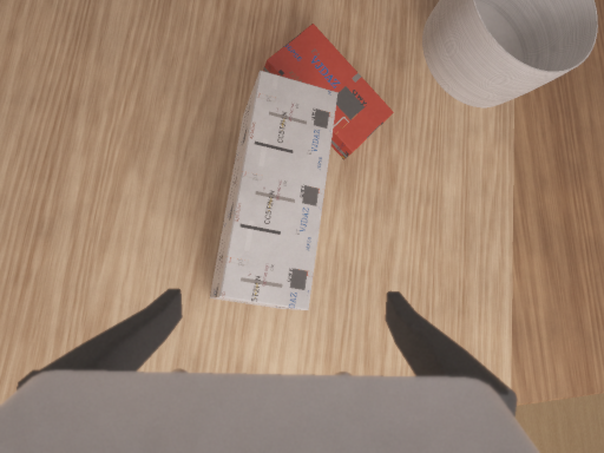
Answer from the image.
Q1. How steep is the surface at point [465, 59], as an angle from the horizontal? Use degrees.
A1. 86

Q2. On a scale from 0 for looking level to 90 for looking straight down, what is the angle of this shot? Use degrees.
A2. 71

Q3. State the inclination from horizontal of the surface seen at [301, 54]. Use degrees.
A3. 0

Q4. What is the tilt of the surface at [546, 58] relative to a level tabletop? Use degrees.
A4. 85

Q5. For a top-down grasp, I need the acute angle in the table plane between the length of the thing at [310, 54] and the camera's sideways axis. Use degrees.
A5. 44

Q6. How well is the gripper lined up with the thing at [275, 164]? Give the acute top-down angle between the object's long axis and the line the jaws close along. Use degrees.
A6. 82

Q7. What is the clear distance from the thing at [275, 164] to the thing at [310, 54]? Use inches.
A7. 0.3

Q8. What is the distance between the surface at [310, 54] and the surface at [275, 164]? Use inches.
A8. 4.9

